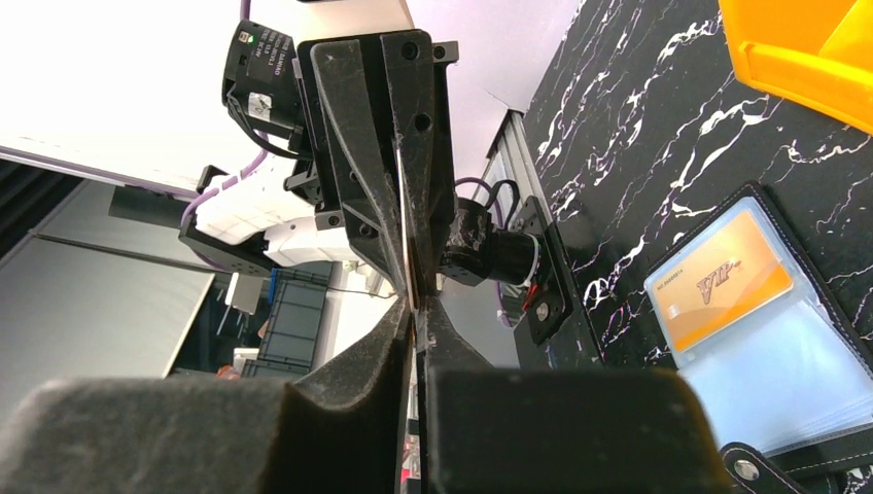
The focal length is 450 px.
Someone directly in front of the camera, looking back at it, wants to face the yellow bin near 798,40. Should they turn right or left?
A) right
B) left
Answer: B
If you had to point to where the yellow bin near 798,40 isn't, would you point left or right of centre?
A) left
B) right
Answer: A
